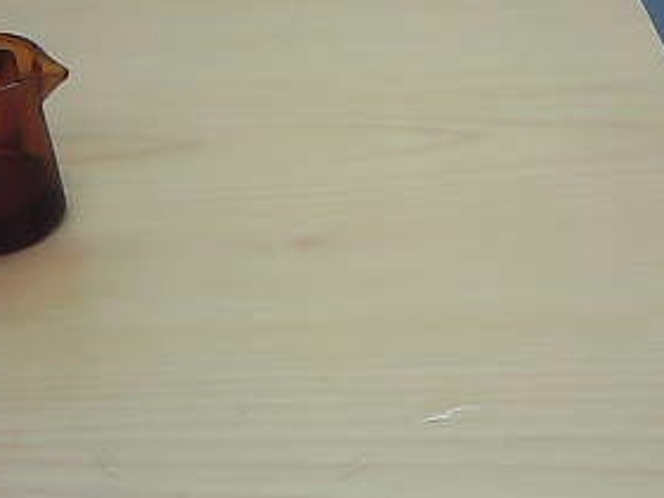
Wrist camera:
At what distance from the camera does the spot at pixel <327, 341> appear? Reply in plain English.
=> It's 13.0 inches away.
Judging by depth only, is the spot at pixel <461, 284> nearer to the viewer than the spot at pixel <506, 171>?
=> yes
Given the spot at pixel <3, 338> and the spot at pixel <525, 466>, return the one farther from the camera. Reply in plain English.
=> The spot at pixel <3, 338> is the more distant one.
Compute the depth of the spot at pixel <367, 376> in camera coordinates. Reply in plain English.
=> It's 12.5 inches away.
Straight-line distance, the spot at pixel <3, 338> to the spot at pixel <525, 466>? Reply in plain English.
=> About 6.6 inches.
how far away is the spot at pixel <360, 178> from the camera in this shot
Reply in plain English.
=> The spot at pixel <360, 178> sits about 16.0 inches away.
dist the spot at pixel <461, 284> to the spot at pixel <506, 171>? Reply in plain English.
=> I get 2.9 inches.
